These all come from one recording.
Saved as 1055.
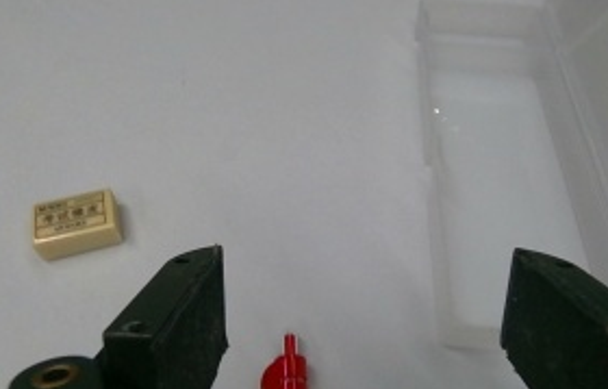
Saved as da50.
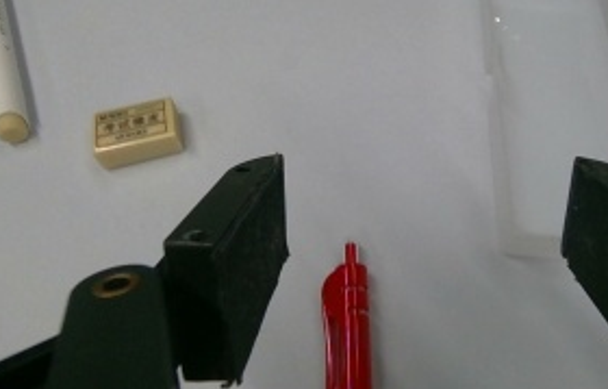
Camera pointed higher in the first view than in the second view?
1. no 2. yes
2

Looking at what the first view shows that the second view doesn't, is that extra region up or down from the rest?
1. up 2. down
1

